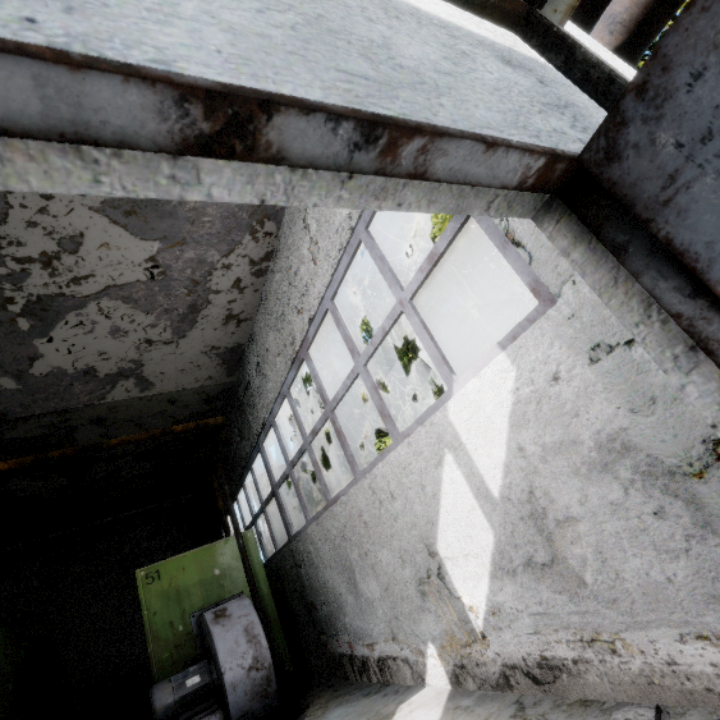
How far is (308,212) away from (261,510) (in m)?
7.86

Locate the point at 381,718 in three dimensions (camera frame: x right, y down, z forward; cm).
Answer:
(25, 429, 490)

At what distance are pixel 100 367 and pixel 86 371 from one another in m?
0.26

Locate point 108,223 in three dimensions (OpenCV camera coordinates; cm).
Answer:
(-355, -192, 565)

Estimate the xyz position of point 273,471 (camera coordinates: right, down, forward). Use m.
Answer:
(-2.07, 2.63, 9.59)

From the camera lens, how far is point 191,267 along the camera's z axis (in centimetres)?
694

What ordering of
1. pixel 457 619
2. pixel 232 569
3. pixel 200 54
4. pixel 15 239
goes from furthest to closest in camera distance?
pixel 232 569 > pixel 15 239 > pixel 457 619 > pixel 200 54

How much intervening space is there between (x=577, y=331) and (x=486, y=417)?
1161 millimetres

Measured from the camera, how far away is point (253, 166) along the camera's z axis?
0.70 meters

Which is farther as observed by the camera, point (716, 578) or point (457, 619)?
point (457, 619)

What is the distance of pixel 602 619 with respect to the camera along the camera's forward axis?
313 cm

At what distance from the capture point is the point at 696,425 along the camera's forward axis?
248 cm

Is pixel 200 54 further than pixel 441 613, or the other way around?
pixel 441 613

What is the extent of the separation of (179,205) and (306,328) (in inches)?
102

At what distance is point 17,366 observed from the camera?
281 inches

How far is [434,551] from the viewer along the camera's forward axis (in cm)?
472

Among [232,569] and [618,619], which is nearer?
[618,619]

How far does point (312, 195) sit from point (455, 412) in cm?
357

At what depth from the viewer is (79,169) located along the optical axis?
589mm

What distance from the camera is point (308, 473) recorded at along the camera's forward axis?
86.9 ft

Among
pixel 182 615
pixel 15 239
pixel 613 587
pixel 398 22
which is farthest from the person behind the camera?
pixel 182 615

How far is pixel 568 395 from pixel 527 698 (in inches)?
114

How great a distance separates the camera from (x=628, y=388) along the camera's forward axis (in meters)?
2.76
